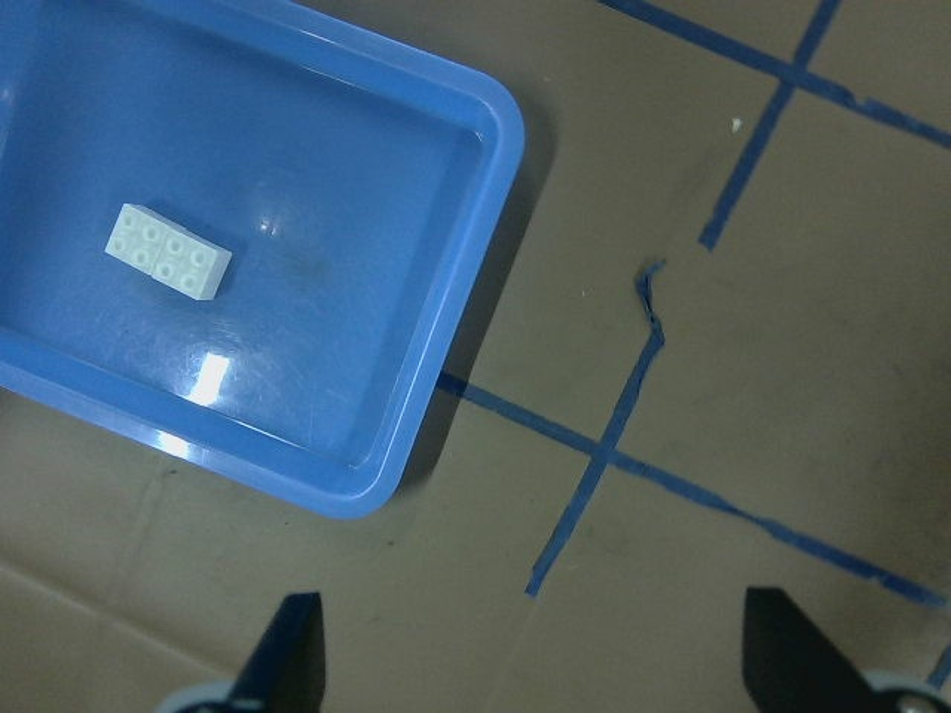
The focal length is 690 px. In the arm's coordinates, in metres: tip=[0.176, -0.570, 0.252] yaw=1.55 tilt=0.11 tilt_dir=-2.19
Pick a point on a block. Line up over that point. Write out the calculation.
Block: pixel (146, 241)
Spot straight below the gripper: (539, 431)
Gap right in the picture: about -0.228 m
Gap up in the picture: about 0.119 m
Picture right, in the arm's axes = (cos(yaw), sin(yaw)) = (cos(1.55), sin(1.55)) = (0.021, 1.000)
Picture up, in the arm's axes = (-sin(yaw), cos(yaw)) = (-1.000, 0.021)
Move = gap right * picture right + gap up * picture up = -0.228 * (0.021, 1.000) + 0.119 * (-1.000, 0.021) = (-0.124, -0.226) m
Goal = tip + move = (0.176, -0.570) + (-0.124, -0.226) = (0.052, -0.796) m
Distance to move = sqrt((-0.124)^2 + (-0.226)^2) = 0.258 m
Already lined up (within 0.02 m)? 0.258 >= 0.02, so no
